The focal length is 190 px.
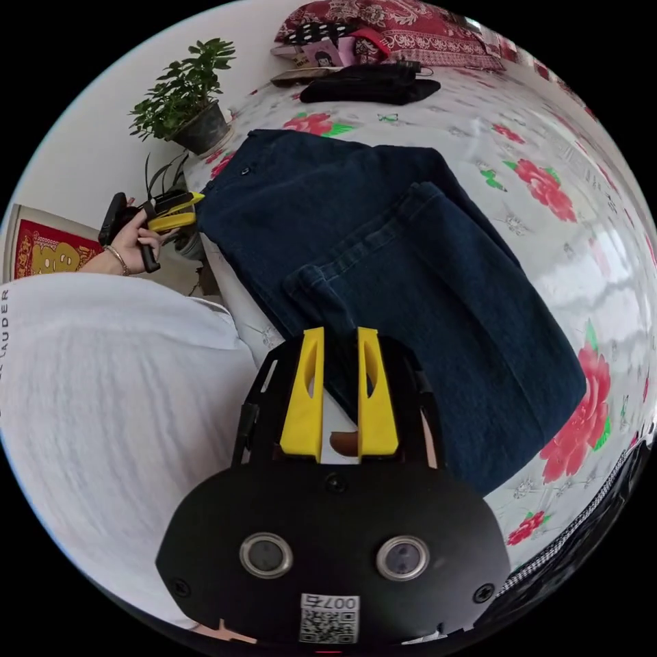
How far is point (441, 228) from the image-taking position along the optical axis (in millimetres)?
196

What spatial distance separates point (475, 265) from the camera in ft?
0.630

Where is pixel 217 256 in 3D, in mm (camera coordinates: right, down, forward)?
(-237, -165, 339)

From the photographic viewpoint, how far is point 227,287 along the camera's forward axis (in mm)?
322

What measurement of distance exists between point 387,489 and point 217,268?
0.426 meters

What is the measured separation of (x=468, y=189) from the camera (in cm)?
22.2

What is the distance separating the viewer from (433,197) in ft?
0.649

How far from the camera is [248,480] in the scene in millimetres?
44

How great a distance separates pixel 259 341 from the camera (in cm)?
29.3

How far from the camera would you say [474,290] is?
0.193m

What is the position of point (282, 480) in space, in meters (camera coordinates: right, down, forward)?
(-0.014, 0.042, 0.045)

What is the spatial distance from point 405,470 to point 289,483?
0.034m

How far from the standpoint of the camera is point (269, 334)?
0.288 metres

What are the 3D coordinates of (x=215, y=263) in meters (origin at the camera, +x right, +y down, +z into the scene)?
(-0.242, -0.151, 0.342)
